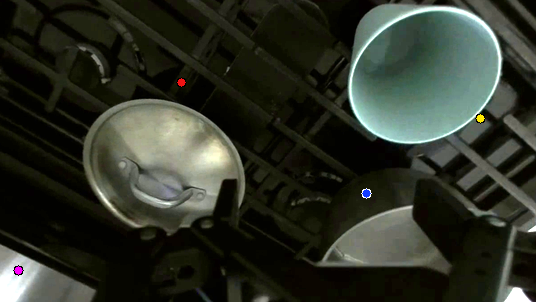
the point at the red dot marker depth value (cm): 35.8
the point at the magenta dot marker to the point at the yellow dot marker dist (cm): 60.2
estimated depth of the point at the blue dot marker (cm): 33.8
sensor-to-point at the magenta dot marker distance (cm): 40.8
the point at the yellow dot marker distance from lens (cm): 40.5
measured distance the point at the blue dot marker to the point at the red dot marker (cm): 23.1
